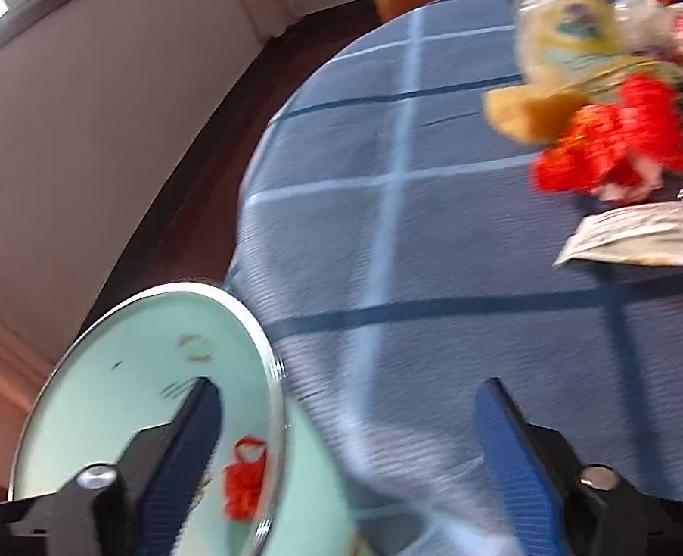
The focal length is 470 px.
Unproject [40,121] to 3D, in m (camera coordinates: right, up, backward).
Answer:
(-0.877, 0.448, -1.095)

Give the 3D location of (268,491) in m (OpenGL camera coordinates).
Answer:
(-0.029, -0.085, -0.171)

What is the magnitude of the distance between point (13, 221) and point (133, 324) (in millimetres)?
1033

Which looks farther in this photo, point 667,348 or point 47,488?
point 47,488

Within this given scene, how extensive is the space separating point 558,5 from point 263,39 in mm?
2519

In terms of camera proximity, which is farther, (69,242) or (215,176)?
(215,176)

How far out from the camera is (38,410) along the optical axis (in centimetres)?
27.1

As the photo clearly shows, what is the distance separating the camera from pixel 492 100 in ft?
0.779

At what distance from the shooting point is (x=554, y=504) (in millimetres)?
68

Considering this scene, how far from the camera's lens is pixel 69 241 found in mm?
1200

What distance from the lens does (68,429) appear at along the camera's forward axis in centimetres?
28.5

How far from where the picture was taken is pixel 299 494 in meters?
0.181

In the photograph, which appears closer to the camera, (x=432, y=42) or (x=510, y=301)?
(x=510, y=301)

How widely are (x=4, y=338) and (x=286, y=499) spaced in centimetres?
98.1

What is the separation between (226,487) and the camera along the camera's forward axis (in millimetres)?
402

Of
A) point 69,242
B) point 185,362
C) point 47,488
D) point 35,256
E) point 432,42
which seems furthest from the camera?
point 69,242

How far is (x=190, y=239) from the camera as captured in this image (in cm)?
151.2

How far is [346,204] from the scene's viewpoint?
0.881ft

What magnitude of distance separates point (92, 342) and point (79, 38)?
1416mm

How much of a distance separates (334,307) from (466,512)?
114 millimetres

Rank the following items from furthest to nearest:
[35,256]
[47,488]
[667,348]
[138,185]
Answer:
[138,185] → [35,256] → [47,488] → [667,348]

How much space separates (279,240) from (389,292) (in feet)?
0.276

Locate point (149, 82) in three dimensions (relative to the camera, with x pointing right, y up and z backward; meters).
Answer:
(-0.724, 0.730, -1.537)
